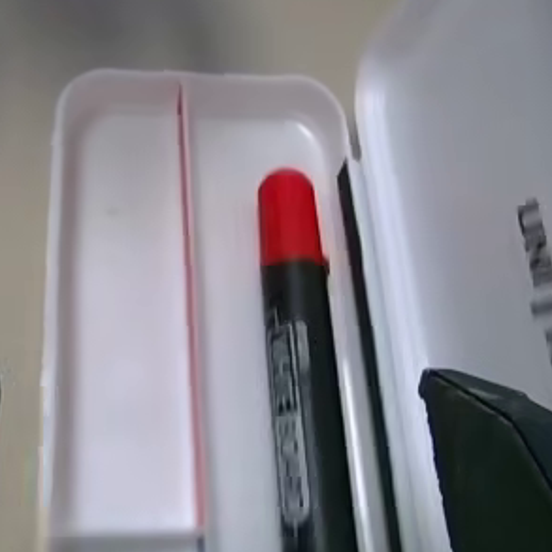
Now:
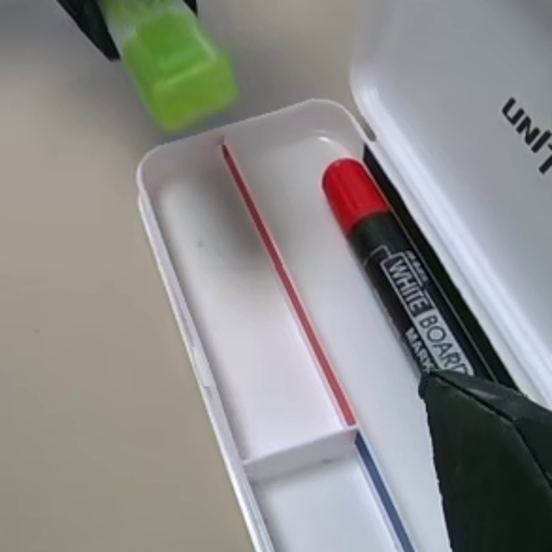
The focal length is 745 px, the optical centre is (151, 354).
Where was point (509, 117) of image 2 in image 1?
[523, 224]
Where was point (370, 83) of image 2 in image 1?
[379, 87]
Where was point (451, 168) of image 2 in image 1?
[430, 245]
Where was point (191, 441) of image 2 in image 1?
[11, 471]
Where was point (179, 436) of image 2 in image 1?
[0, 459]
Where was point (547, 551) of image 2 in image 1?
on the gripper
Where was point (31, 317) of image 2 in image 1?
out of view
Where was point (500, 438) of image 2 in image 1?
on the gripper
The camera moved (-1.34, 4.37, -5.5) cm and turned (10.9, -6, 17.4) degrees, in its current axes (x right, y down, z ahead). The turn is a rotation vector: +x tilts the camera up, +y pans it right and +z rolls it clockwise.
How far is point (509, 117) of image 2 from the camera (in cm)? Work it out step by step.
Match in image 1: (523, 224)
Lens distortion: small
Without the rotation = (523, 224) rotated by (-10.9, 6, -17.4) degrees = (575, 242)
Parallax in y = 242 − 117 = 125 px
Pixels from centre = 242 − 354 = -112 px
Depth = (focal length × move down − pixels from centre × move ahead) / parallax = (745 × 4.37 − (-112) × (-5.5)) / 125 = (3255.65 − 616) / 125 = 2639.65 / 125 = 21.1 cm
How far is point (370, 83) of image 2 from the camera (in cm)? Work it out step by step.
Match in image 1: (379, 87)
Lens distortion: small
Without the rotation = (379, 87) rotated by (-10.9, 6, -17.4) degrees = (382, 166)
Parallax in y = 166 − 83 = 83 px
Pixels from centre = 166 − 354 = -188 px
Depth = (focal length × move down − pixels from centre × move ahead) / parallax = (745 × 4.37 − (-188) × (-5.5)) / 83 = (3255.65 − 1034) / 83 = 2221.65 / 83 = 26.8 cm
